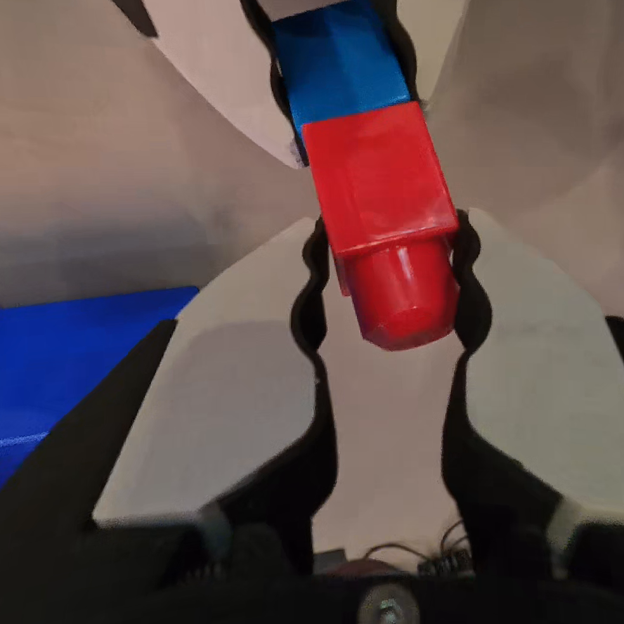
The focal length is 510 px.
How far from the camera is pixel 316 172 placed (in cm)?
12.3

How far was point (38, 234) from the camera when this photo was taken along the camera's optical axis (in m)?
0.282

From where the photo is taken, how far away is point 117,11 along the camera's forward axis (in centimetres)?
21.2

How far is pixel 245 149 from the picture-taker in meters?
0.255

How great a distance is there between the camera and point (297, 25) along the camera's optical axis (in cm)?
13.9

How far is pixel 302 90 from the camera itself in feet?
0.437

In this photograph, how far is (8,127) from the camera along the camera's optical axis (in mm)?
245

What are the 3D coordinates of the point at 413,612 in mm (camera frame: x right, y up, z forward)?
(11, -29, 52)

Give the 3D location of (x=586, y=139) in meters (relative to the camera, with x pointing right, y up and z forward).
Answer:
(0.156, 0.099, 0.256)

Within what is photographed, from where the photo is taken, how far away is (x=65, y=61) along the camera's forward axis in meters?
0.226

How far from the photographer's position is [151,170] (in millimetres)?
260
